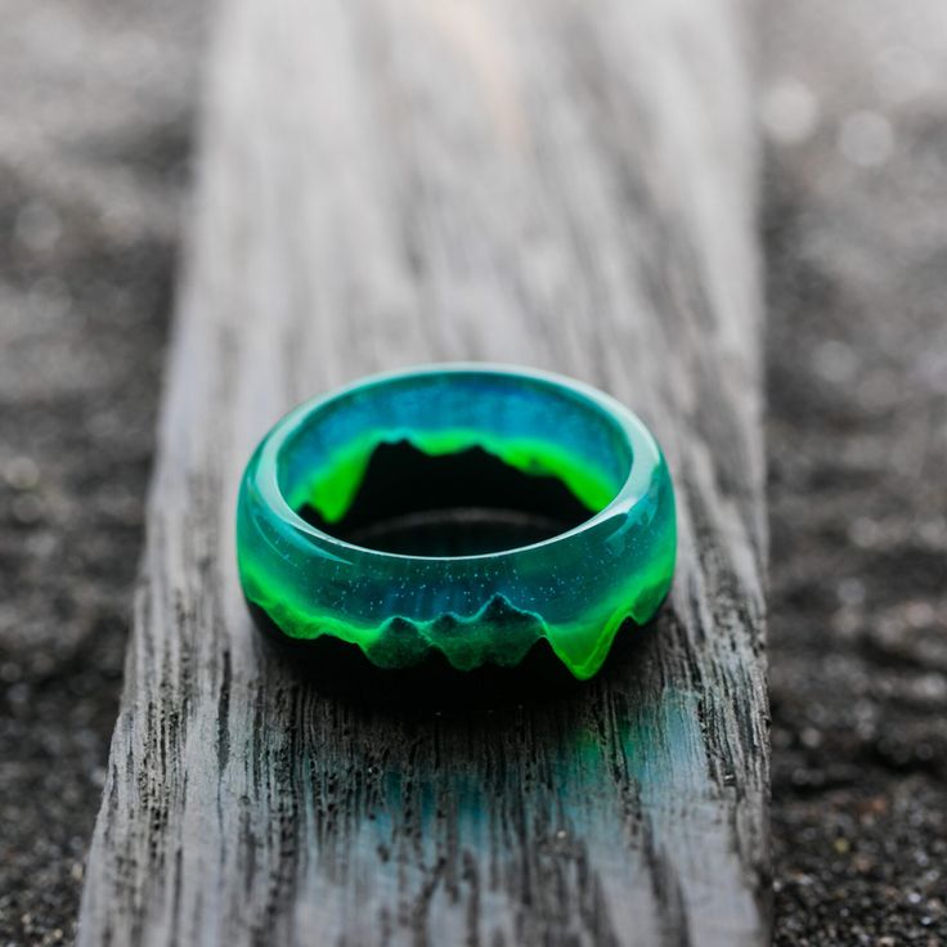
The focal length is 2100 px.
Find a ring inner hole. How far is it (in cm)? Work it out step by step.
Position in the image: (453, 470)
Edges: (278, 475), (631, 457)
Apparent span = √((631 - 278)² + (475 - 457)²) = 353 px
True span ≈ 1.9 cm
Distance from the camera = focal length × true span / apparent span = 2100 × 1.9 / 353 = 11.3 cm
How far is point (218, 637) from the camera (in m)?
0.11
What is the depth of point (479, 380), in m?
0.11
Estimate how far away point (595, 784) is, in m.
0.10
